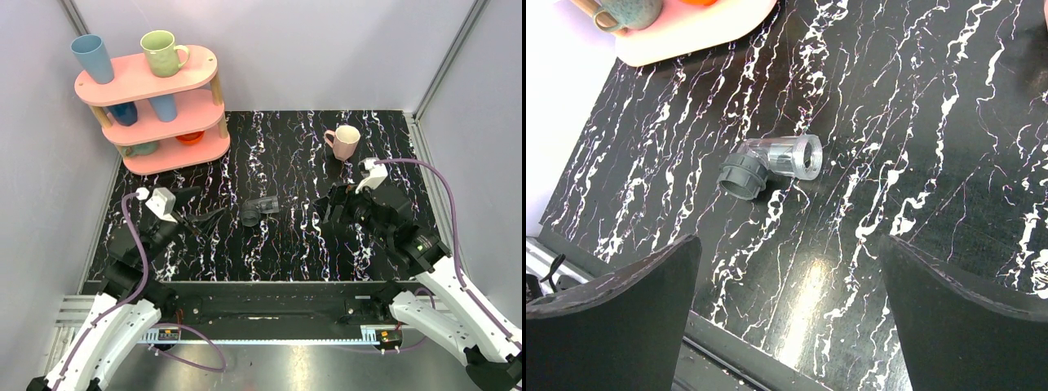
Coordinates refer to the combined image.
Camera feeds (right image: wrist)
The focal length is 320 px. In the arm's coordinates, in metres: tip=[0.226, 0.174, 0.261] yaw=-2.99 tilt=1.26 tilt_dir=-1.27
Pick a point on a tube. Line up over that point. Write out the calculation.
Tube: at (788, 155)
Where the gripper would land: (884, 284)
Gap right in the picture ≈ -0.088 m
Gap up in the picture ≈ 0.154 m
Picture right, in the arm's axes = (cos(yaw), sin(yaw)) = (cos(-2.99), sin(-2.99)) = (-0.989, -0.151)
Picture up, in the arm's axes = (-sin(yaw), cos(yaw)) = (0.151, -0.989)
Move = gap right · picture right + gap up · picture up = -0.088 · (-0.989, -0.151) + 0.154 · (0.151, -0.989) = (0.110, -0.139) m
New position = tip + move = (0.226, 0.174) + (0.110, -0.139) = (0.336, 0.035) m
Distance to move = √(0.110² + (-0.139)²) = 0.177 m
Lined up before moving (within 0.02 m)? 0.177 ≥ 0.02, so no
